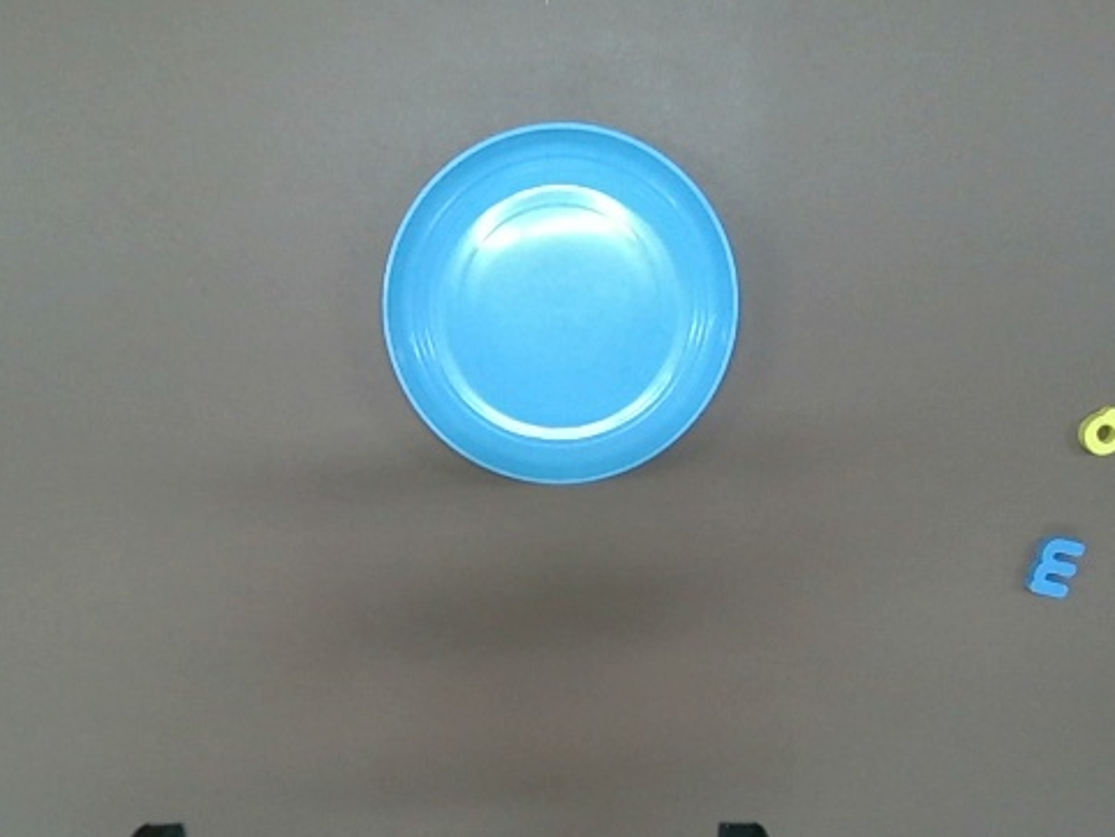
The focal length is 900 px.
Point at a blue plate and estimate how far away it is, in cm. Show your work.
Position in the image: (558, 299)
Opposite edges: (560, 123), (560, 482)
Size in the image = 482 - 123 = 359 px
True size: about 19.6 cm
Depth = focal length * true size / size in the image = 900 * 19.6 / 359 = 49.1 cm
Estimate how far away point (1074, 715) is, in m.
0.576
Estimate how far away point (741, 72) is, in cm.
48.6
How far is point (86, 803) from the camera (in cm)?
61.4
